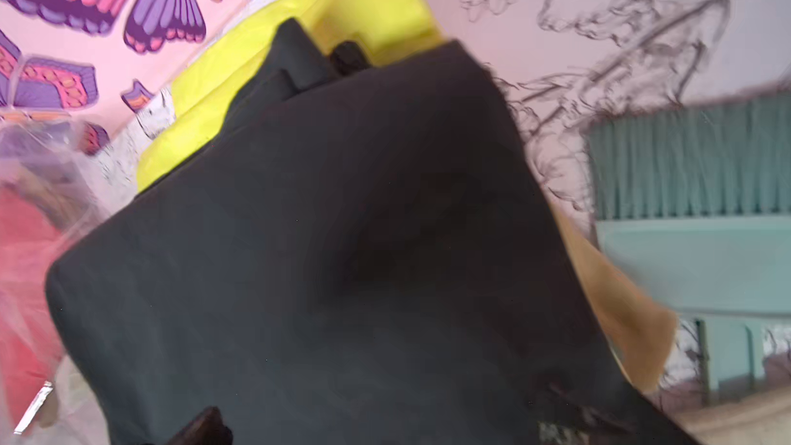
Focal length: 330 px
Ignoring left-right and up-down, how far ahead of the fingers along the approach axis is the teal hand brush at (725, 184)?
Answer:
approximately 4.4 in
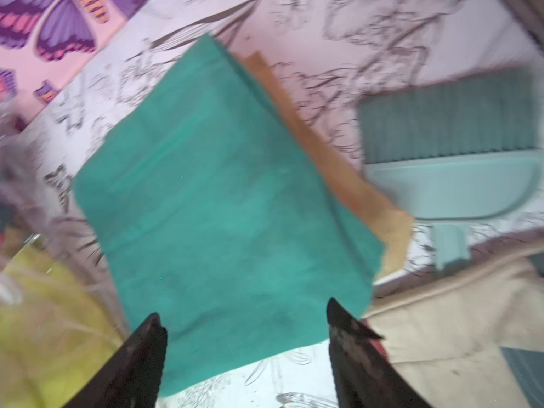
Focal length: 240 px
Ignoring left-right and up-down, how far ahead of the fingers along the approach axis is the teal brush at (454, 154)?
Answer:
approximately 5.1 in
